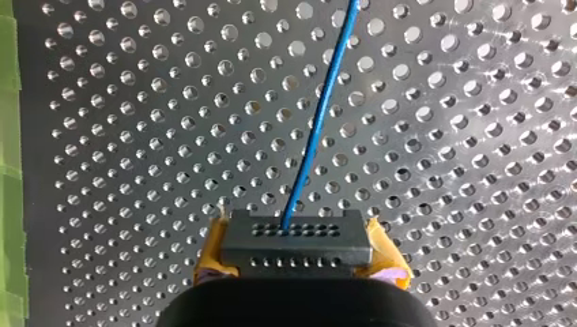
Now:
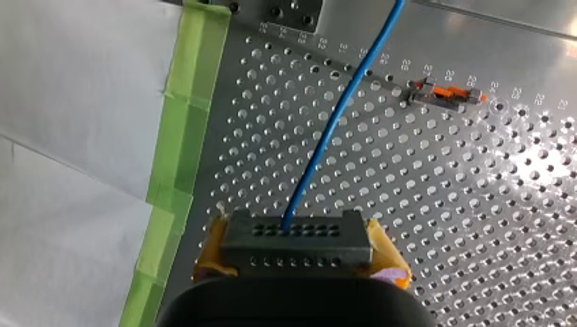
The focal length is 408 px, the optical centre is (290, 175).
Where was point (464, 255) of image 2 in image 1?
[494, 76]
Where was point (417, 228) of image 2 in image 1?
[410, 35]
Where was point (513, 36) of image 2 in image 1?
out of view
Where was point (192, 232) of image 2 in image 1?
[34, 84]
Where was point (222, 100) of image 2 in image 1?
out of view
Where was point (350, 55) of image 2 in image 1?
out of view
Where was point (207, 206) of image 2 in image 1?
[45, 34]
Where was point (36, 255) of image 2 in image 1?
out of view
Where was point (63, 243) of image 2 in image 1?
out of view
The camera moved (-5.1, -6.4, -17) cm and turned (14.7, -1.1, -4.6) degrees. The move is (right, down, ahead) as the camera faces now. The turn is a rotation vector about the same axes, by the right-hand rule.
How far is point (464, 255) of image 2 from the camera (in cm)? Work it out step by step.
In image 1: (494, 76)
Lens distortion: small
Without the rotation = (494, 76) rotated by (-14.7, 1.1, 4.6) degrees = (502, 199)
Disparity in y = 199 - 255 = -56 px
Pixels from centre = 199 - 175 = 24 px
Depth = (focal length * move down - pixels from centre * move ahead) / disparity = (408 * (-6.4) - 24 * (-17)) / (-56) = (-2611.2 - (-408)) / (-56) = -2203.2 / (-56) = 39.3 cm
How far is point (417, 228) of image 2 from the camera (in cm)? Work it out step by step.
In image 1: (410, 35)
Lens distortion: small
Without the rotation = (410, 35) rotated by (-14.7, 1.1, 4.6) degrees = (419, 154)
Disparity in y = 154 - 228 = -74 px
Pixels from centre = 154 - 175 = -21 px
Depth = (focal length * move down - pixels from centre * move ahead) / disparity = (408 * (-6.4) - (-21) * (-17)) / (-74) = (-2611.2 - 357) / (-74) = -2968.2 / (-74) = 40.1 cm
